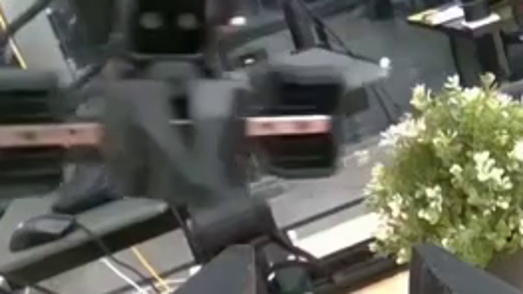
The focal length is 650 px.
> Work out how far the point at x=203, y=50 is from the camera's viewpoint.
0.340 m
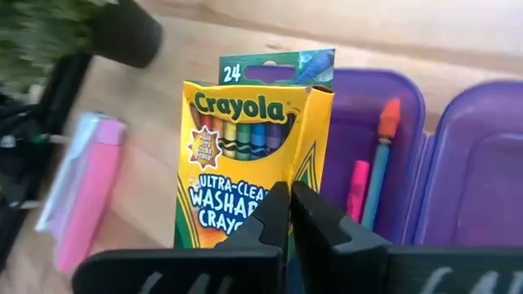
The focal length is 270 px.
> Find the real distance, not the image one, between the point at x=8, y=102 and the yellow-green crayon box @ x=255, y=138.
0.513 m
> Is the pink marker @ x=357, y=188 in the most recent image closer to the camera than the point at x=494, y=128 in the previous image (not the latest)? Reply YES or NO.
YES
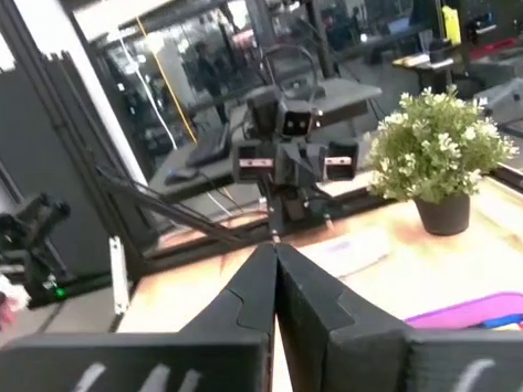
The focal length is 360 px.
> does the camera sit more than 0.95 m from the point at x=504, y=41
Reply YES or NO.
YES
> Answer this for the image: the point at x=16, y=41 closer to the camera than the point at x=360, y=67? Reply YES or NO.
YES
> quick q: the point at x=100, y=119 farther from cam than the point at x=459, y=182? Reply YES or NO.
YES
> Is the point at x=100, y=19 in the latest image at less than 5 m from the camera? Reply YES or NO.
YES
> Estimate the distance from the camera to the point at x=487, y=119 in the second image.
0.147 m
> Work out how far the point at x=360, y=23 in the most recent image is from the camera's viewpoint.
3.320 m
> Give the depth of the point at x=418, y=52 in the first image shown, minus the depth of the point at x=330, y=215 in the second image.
3.635 m
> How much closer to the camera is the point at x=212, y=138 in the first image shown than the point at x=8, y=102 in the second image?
0.108 m
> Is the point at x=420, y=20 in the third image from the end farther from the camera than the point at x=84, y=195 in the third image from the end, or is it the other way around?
the point at x=420, y=20 in the third image from the end
